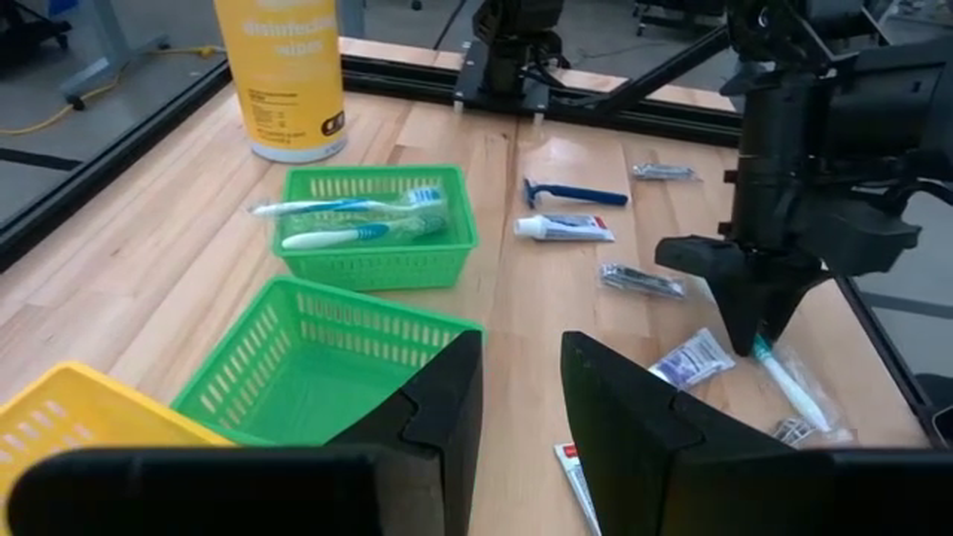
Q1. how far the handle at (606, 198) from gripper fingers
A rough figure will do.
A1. 44 cm

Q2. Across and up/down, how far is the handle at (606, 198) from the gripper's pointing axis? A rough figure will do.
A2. 12 cm to the right; 5 cm down

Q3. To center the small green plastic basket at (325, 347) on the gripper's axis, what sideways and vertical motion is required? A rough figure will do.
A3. 12 cm to the left; 12 cm down

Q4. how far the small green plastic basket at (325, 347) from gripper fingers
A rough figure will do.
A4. 28 cm

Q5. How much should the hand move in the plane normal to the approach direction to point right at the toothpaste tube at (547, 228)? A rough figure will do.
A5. 5 cm to the right; 6 cm down

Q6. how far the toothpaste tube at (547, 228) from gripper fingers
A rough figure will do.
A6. 36 cm

